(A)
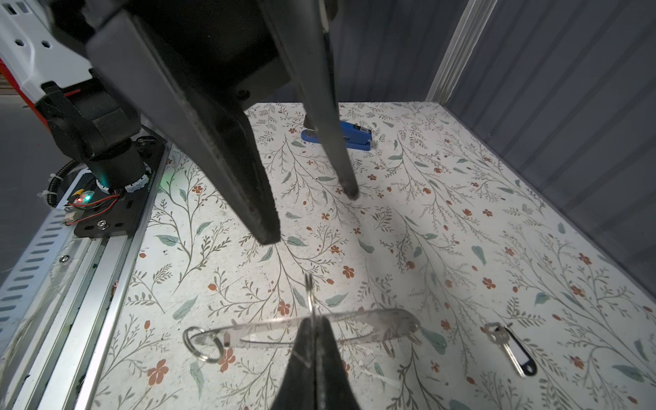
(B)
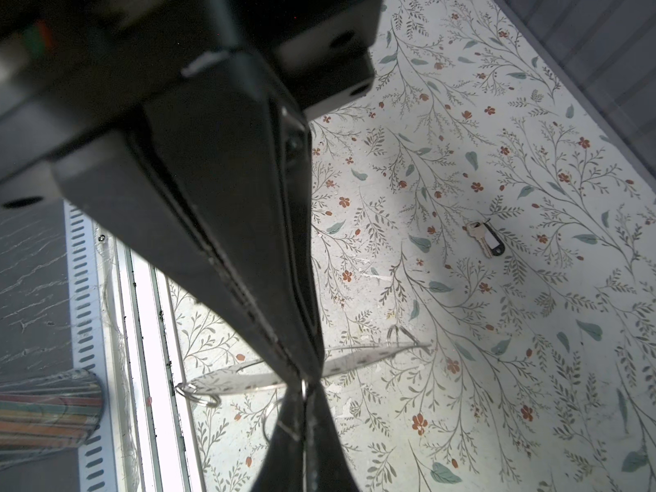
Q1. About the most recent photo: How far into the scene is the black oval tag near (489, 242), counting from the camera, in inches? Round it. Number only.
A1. 16

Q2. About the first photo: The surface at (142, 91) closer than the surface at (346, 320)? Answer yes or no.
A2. Yes

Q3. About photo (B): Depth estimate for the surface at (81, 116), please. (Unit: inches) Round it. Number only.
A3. 2

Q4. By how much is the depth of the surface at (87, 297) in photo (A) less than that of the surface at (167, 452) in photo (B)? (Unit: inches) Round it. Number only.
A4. 2

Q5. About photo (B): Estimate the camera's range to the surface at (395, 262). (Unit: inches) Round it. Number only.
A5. 15

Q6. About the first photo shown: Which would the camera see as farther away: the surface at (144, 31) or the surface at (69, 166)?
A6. surface at (69, 166)

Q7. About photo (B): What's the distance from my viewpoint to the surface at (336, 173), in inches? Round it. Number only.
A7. 17

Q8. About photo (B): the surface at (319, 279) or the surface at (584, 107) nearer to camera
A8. surface at (319, 279)

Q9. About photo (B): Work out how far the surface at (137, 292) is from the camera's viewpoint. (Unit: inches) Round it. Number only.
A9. 14

